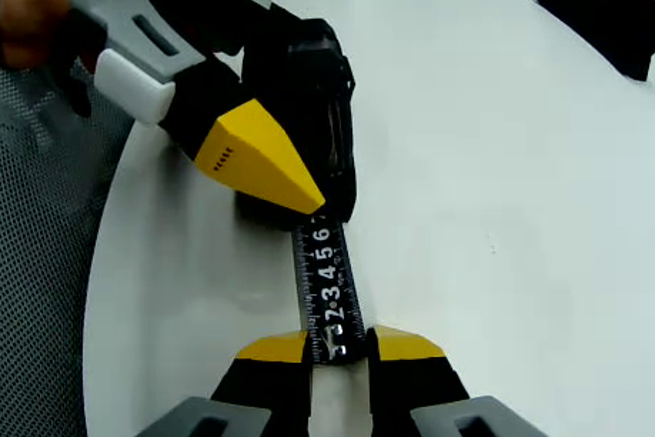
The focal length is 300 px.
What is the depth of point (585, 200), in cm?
14.9
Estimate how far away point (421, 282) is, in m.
0.135
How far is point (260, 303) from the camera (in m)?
0.135
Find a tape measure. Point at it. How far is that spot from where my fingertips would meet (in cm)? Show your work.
Where the fingertips would meet: at (341, 326), depth ≈ 12.5 cm
Tape measure: at (327, 290), depth ≈ 12.6 cm
Forward = object depth - fingertip depth = 12.6 - 12.5 = 0.1 cm
Right of the fingertips ≈ -0.6 cm
Down from the fingertips ≈ -1.7 cm
Total distance = sqrt(forward^2 + right^2 + down^2) = sqrt(0.1^2 + (-0.6)^2 + (-1.7)^2) = 1.8 cm
